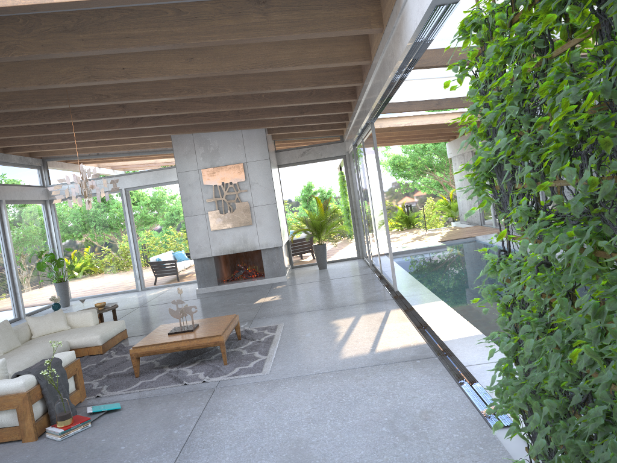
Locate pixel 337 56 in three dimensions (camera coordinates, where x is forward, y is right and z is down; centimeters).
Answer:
(616, 33, -201)

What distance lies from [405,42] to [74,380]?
4.43m

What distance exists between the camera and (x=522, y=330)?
2.16m

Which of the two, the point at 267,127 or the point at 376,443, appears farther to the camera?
the point at 267,127

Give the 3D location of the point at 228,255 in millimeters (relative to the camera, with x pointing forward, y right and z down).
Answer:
(13655, -2040, 608)

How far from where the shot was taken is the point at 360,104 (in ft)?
27.0

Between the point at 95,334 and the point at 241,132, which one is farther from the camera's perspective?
the point at 241,132

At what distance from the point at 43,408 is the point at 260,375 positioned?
196cm

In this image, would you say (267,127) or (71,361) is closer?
(71,361)

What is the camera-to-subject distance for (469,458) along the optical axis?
317cm

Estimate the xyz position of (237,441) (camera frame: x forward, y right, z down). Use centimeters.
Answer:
(388, -52, 152)

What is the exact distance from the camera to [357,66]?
7322 millimetres

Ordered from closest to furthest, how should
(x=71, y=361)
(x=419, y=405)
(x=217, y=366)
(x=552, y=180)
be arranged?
(x=552, y=180), (x=419, y=405), (x=71, y=361), (x=217, y=366)

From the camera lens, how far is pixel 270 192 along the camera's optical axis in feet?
38.0

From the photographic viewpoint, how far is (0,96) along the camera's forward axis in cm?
744

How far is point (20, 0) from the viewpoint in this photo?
3873 mm

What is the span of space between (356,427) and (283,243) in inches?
320

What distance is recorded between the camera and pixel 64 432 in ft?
14.5

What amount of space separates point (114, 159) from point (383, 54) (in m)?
10.2

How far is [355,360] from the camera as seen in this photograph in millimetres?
5373

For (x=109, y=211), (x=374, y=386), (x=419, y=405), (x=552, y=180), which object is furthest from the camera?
(x=109, y=211)

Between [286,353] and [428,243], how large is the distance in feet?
30.8

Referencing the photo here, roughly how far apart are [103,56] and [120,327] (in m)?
3.88
